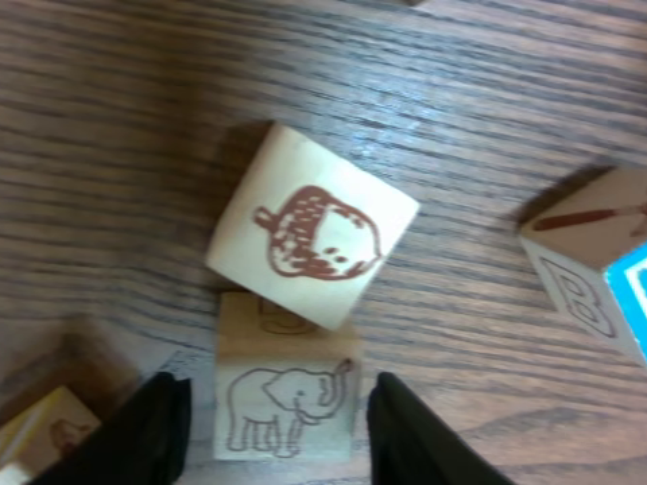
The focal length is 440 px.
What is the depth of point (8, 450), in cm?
10.4
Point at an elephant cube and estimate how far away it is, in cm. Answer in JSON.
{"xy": [287, 375], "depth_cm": 9.1}
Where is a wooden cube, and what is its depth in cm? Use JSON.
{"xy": [608, 244], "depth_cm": 9.0}
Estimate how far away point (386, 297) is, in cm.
12.2
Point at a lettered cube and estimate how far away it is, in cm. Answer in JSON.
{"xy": [39, 437], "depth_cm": 10.6}
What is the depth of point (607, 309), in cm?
9.3
